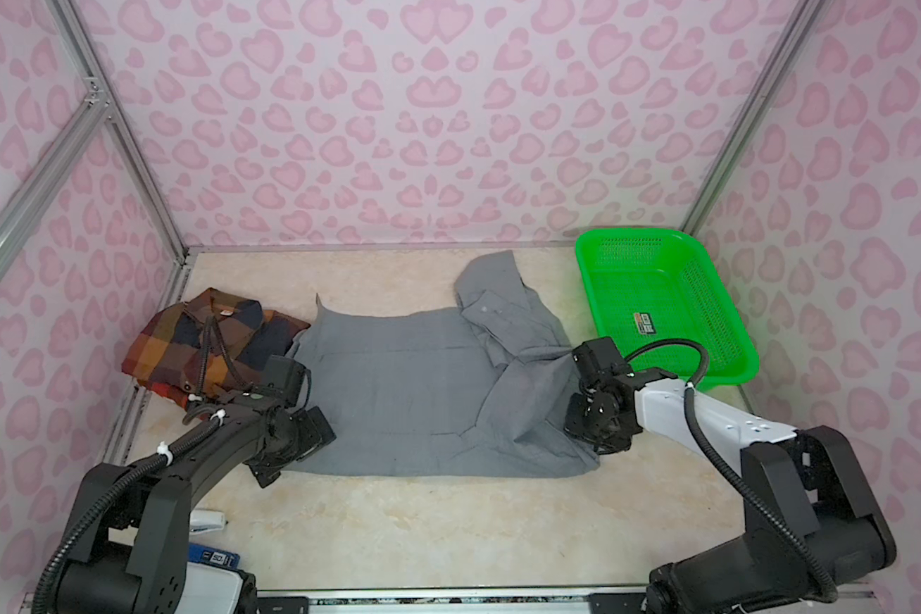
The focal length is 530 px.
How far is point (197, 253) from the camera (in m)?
1.237
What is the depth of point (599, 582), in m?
0.790
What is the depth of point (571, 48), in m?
0.927
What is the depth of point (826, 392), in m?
0.864
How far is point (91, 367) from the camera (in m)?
0.941
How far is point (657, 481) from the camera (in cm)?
87.9
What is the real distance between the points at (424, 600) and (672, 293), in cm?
80.4
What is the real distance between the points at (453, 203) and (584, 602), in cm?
78.0
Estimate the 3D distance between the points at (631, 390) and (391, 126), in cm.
66.3
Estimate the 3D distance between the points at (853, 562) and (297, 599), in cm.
65.8
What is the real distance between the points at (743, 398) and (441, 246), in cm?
69.1
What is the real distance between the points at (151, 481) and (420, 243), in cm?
88.5
